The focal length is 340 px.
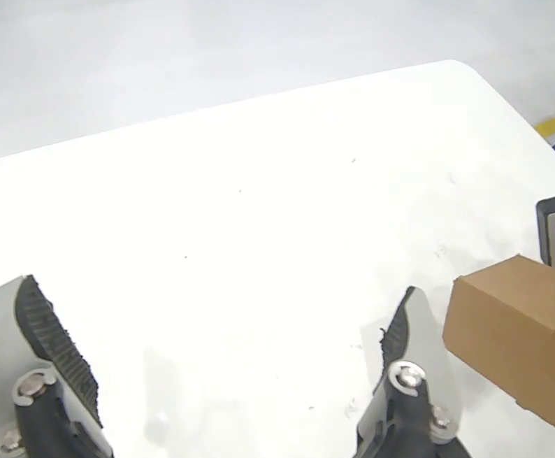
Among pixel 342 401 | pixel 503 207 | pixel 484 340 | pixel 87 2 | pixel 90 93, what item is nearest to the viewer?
pixel 484 340

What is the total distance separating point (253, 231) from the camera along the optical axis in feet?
1.240

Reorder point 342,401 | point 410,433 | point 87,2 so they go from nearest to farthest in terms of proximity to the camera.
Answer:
point 410,433, point 342,401, point 87,2

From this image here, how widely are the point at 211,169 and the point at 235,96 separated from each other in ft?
4.041

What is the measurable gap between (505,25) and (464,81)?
2.866 meters

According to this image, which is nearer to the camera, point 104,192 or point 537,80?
point 104,192

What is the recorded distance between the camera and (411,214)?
46.8cm

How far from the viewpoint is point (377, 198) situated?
46.5cm

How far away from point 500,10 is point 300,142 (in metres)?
3.467

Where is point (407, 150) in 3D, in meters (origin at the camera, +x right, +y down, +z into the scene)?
(0.191, -0.114, 0.538)

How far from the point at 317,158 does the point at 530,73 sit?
2.832 meters

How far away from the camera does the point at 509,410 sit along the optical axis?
354 millimetres

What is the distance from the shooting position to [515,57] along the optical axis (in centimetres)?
257.8

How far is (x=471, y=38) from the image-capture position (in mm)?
2517

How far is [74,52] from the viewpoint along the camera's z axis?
138.1 centimetres

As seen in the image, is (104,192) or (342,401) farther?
(104,192)

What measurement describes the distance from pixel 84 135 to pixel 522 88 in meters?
2.614

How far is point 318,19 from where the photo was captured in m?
2.065

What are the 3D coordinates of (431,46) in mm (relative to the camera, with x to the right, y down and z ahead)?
(946, -1119, 2288)

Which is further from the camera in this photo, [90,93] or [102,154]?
[90,93]

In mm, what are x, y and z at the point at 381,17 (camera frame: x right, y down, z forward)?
(640, -1310, 2302)

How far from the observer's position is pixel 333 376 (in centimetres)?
31.6

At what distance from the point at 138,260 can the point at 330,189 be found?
0.834 ft
